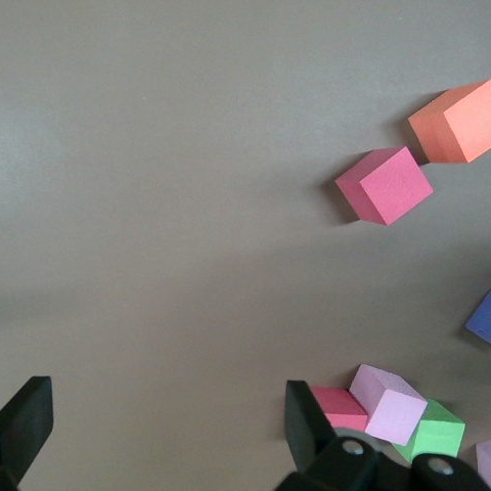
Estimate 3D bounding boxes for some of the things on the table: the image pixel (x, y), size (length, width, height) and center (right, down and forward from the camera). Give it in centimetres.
pink cube: [385, 185]; [6.8, 6.6, 5.9]; [14.5, -6.7, 46.4] cm

